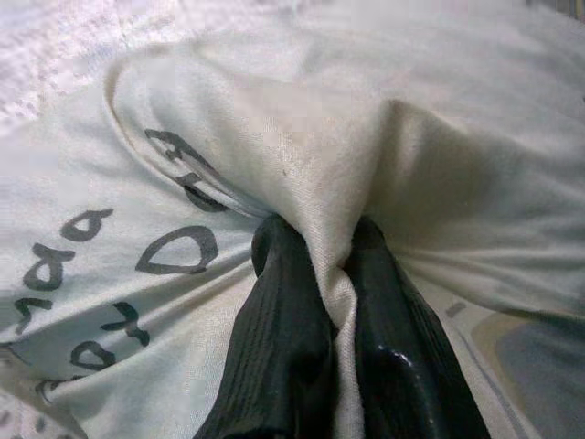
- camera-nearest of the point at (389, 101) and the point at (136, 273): The point at (389, 101)
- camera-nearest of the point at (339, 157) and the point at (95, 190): The point at (339, 157)
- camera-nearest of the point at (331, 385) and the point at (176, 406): The point at (331, 385)
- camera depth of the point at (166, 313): 0.107 m
